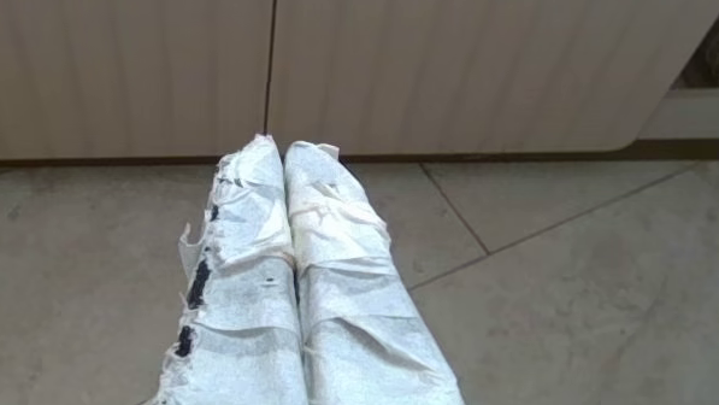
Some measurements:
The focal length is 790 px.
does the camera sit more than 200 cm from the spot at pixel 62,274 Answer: No.
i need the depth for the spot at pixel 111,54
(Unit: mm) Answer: 742 mm.
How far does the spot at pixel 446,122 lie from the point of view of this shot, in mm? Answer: 898 mm.
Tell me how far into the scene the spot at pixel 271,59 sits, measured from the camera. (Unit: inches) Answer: 30.8 in.
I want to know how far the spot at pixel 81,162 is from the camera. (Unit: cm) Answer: 92.1 cm.
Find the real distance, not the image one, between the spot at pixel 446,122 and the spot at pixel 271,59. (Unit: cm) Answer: 22.2 cm.
